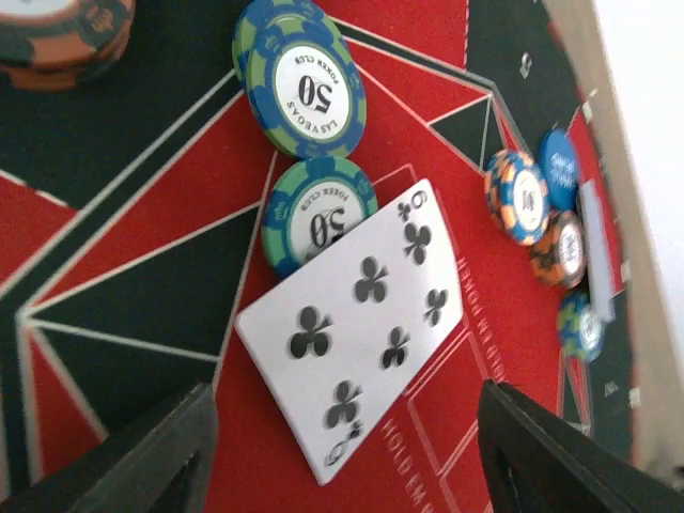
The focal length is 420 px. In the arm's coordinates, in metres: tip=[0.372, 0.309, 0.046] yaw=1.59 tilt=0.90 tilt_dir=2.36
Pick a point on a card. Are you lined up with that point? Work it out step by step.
Card: pixel (338, 339)
Going straight down, the gripper lands at: (295, 394)
Error right in the picture ≈ 0.013 m
Error up in the picture ≈ 0.014 m
Picture right, in the arm's axes = (cos(yaw), sin(yaw)) = (cos(1.59), sin(1.59)) = (-0.019, 1.000)
Picture up, in the arm's axes = (-sin(yaw), cos(yaw)) = (-1.000, -0.019)
Move = error right × picture right + error up × picture up = 0.013 × (-0.019, 1.000) + 0.014 × (-1.000, -0.019) = (-0.014, 0.013) m
New position = tip + move = (0.372, 0.309) + (-0.014, 0.013) = (0.358, 0.322) m
Length of the move = √((-0.014)² + 0.013²) = 0.019 m
Lined up (within 0.02 m)? 0.019 < 0.02, so yes
